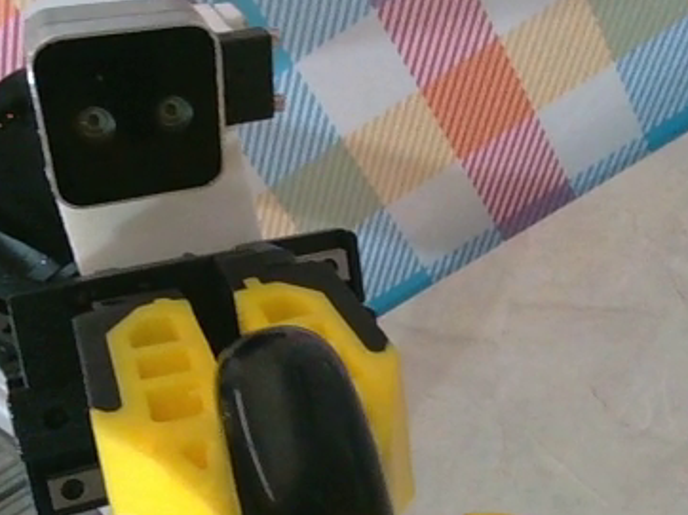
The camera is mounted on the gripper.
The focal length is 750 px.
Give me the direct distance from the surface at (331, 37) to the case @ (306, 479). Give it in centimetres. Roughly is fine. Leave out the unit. 63
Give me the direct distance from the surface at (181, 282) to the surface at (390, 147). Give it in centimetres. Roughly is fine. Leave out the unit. 58
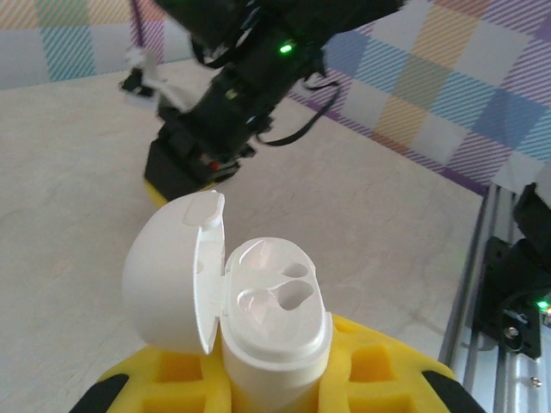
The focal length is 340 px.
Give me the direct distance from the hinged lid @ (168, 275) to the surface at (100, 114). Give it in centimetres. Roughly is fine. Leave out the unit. 57
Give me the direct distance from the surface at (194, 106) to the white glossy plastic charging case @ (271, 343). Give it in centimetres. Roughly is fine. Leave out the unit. 28
